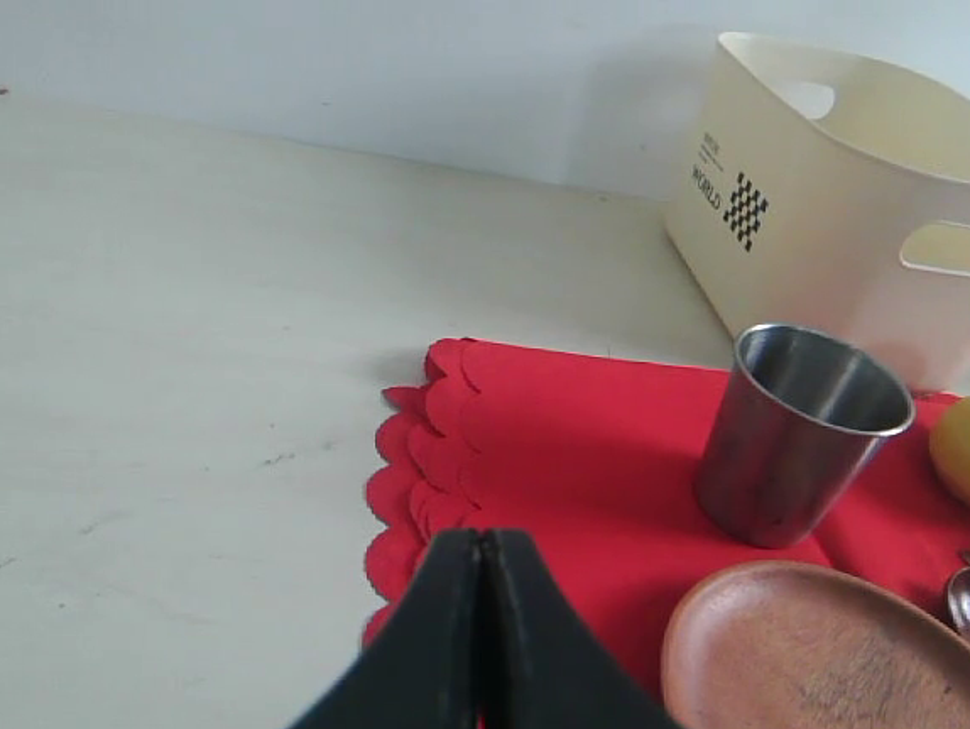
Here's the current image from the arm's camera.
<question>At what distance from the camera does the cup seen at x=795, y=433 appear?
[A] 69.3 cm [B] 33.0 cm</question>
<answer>B</answer>
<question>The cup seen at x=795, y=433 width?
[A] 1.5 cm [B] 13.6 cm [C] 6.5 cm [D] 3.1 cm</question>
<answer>C</answer>
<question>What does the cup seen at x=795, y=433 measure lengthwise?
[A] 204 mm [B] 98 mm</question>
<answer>B</answer>
